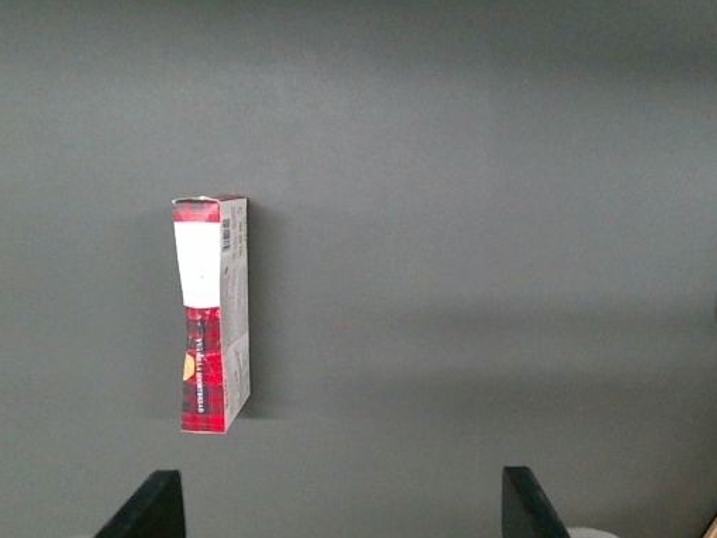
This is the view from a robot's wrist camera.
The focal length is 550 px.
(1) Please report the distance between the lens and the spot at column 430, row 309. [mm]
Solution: 540 mm
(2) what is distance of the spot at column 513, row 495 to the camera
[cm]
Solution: 12.2 cm
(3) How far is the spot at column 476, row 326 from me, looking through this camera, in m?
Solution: 0.540 m
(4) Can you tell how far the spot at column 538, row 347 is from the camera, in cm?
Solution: 54.1 cm
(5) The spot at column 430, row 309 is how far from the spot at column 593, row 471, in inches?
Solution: 9.9 in
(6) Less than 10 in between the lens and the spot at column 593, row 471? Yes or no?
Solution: no
